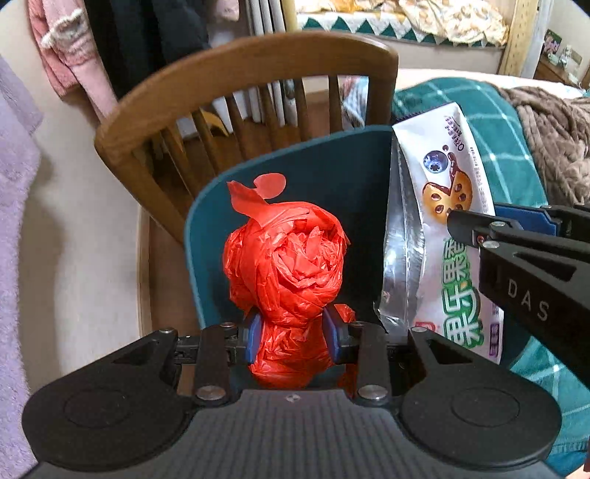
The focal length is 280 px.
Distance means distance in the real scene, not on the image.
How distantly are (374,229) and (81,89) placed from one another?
1.058 m

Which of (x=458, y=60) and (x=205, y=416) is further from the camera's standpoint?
(x=458, y=60)

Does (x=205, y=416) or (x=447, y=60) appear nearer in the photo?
(x=205, y=416)

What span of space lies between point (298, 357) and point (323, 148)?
0.177 m

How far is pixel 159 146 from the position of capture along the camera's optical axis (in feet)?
4.169

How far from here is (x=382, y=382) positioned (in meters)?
0.063

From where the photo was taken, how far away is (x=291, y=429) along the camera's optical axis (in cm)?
4.9

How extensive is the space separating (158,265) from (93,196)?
404mm

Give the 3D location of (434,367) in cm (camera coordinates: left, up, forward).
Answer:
(-4.1, -3.5, 6.6)

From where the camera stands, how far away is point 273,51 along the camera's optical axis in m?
0.308

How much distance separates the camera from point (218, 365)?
0.072m

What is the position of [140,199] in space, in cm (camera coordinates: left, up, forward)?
(22.8, 6.8, 36.8)

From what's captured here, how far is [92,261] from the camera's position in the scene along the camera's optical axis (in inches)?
26.37

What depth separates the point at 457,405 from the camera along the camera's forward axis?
49mm

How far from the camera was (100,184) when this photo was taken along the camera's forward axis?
2.591 feet

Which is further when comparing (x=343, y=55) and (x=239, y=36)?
(x=239, y=36)

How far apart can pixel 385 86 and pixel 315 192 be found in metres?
0.233
